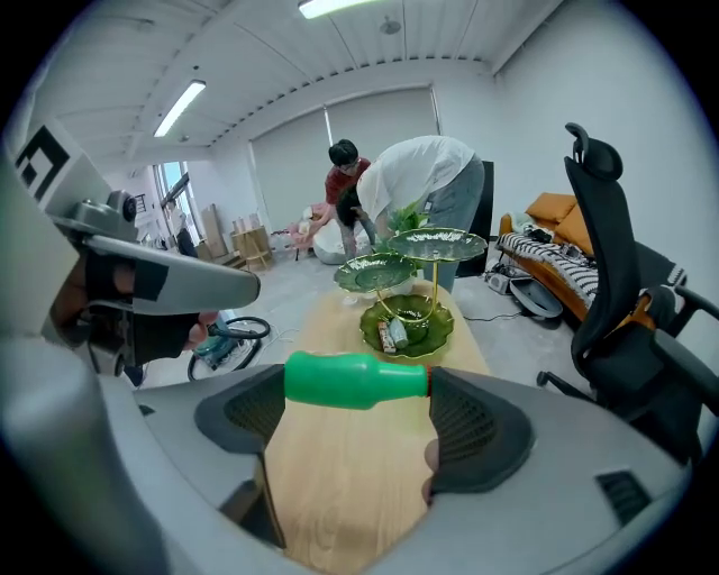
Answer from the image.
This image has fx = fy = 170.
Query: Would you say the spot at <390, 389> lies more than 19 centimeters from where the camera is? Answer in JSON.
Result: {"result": false}
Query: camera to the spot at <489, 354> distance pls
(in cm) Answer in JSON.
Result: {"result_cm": 77.8}
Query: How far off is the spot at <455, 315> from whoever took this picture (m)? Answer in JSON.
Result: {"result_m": 0.476}
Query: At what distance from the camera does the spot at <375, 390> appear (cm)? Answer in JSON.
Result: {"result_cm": 7.8}
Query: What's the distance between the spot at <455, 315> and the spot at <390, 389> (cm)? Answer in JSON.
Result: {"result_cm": 49.0}
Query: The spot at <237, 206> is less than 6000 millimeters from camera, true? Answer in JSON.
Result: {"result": true}
